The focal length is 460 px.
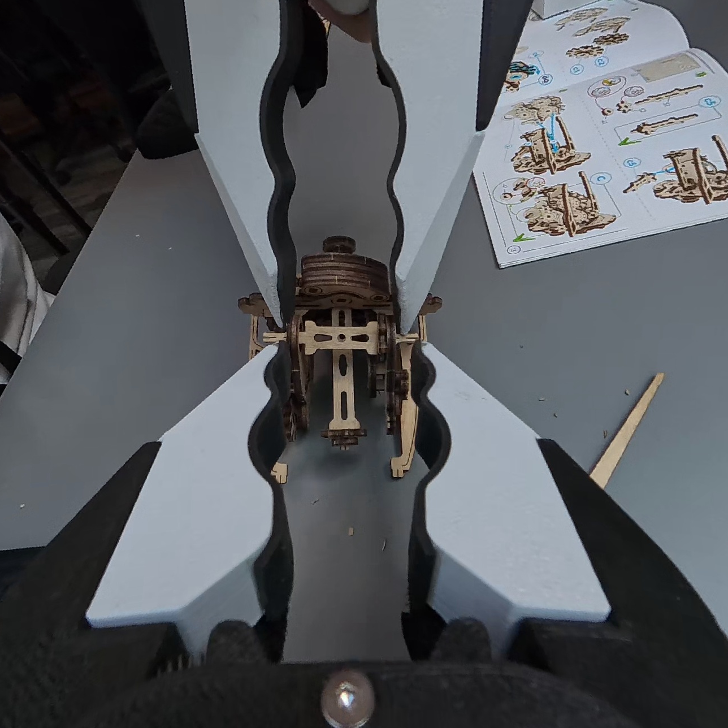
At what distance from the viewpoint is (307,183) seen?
0.329 meters

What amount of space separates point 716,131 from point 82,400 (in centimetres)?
36.8

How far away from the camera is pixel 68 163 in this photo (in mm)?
2730

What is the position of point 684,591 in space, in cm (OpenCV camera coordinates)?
(4.6, 3.3, 6.5)

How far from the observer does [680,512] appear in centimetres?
14.3

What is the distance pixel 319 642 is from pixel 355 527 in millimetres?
40

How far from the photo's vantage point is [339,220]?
29.0cm

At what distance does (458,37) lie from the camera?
0.112 m

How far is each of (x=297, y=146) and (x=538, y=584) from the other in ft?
1.221

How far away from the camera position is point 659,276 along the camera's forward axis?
0.198 m

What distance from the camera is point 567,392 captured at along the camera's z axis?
178 mm

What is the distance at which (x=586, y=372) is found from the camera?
0.593 feet

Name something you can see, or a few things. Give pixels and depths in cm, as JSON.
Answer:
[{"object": "open instruction booklet", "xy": [635, 145], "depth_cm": 25.2}, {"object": "model", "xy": [341, 339], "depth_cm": 15.9}, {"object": "thin wooden stick", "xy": [626, 433], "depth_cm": 15.9}]

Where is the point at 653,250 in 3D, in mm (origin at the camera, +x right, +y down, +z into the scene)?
(128, -50, 208)
